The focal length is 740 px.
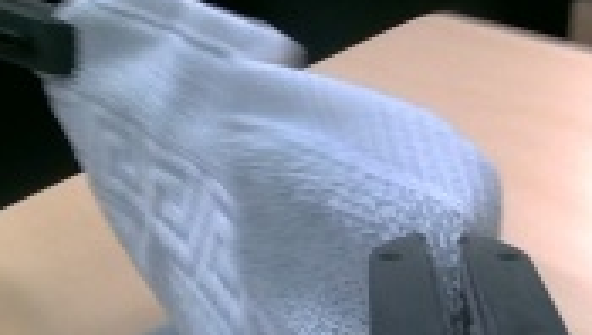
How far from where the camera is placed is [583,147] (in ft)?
1.609

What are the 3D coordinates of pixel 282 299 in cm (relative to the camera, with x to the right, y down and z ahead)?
(-0.2, 2.6, 14.5)

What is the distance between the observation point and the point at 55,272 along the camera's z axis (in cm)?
51.4

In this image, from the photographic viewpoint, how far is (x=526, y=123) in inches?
21.07

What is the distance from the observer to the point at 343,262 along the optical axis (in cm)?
12.8

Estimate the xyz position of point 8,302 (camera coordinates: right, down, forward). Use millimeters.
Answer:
(-185, 89, 495)

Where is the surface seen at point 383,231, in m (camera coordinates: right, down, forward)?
(0.015, 0.011, 0.118)

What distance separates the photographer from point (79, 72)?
0.325 m

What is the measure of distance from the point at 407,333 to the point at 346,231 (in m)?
0.047

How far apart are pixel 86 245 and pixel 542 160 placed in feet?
1.057

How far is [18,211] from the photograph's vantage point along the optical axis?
60.6 cm

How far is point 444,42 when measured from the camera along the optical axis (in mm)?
697

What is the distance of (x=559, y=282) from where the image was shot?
0.380 m

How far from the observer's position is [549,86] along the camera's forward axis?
1.888ft
